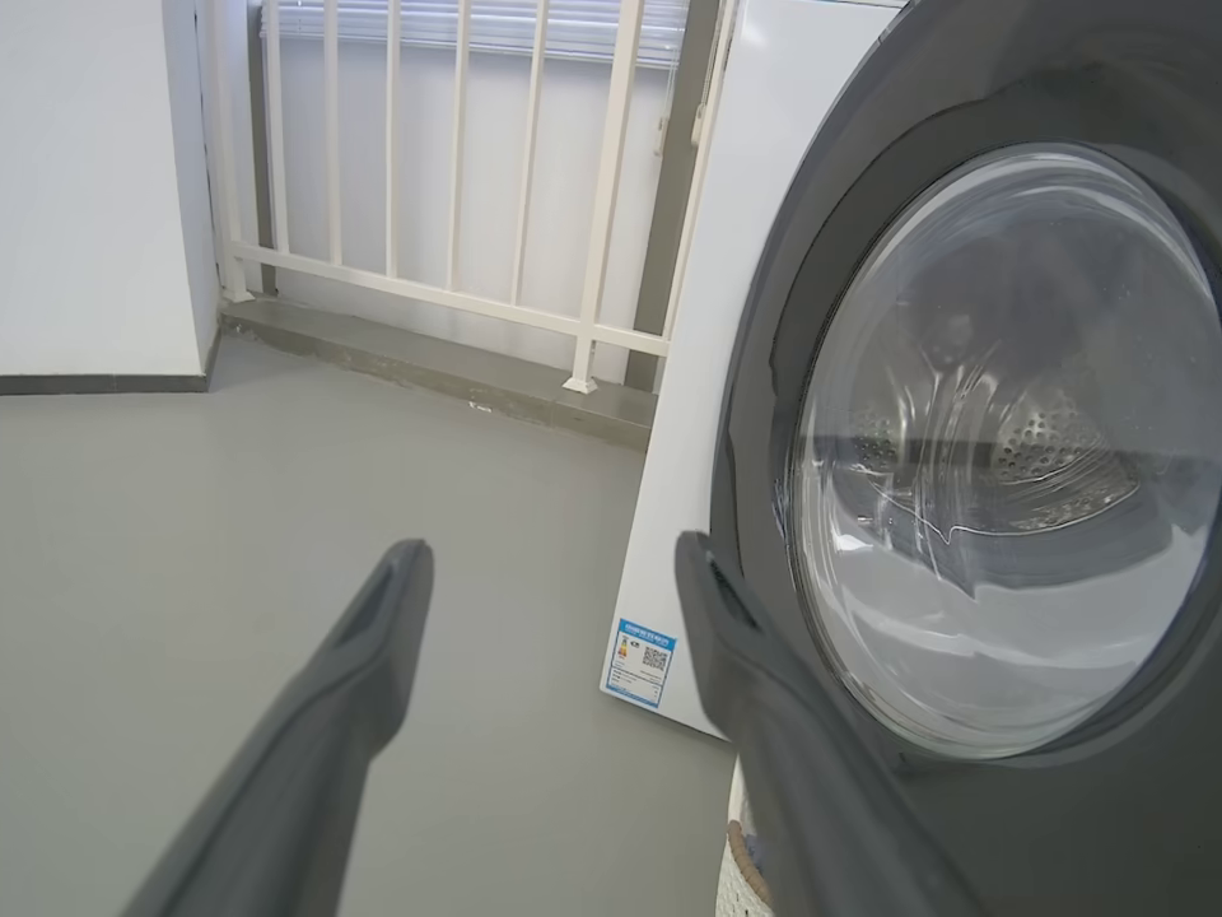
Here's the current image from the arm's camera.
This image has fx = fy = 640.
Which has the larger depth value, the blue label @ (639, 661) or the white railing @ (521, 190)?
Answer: The white railing.
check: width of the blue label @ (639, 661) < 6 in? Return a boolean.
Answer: True
